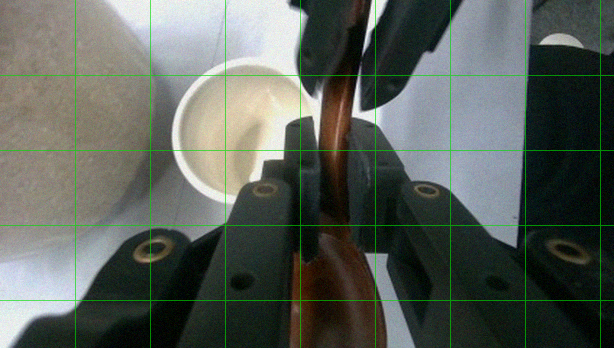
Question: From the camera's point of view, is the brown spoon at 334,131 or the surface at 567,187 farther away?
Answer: The surface at 567,187.

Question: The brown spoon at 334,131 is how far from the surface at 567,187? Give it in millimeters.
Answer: 266 millimeters.

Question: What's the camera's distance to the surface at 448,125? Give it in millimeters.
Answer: 191 millimeters.

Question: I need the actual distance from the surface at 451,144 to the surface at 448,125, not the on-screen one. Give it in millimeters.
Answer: 12 millimeters.

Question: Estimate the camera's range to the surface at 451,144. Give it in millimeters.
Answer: 189 millimeters.

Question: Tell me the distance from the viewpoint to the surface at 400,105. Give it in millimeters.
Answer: 196 millimeters.

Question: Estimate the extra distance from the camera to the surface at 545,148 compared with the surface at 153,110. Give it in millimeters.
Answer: 75 millimeters.

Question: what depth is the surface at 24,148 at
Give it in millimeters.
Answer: 113 millimeters.

